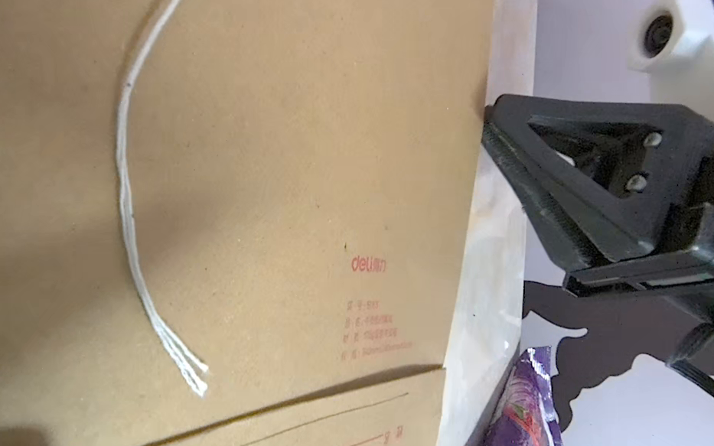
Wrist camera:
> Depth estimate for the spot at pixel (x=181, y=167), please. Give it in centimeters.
Close to 10.8 centimeters.
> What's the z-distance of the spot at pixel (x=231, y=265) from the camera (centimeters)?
Depth: 12.5 centimeters.
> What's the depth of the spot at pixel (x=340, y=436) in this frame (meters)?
Close to 0.181 meters.
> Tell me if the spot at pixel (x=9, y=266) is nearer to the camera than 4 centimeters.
no
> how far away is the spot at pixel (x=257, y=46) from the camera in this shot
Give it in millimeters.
About 125 millimeters from the camera.
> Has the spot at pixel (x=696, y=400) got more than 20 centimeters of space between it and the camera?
yes
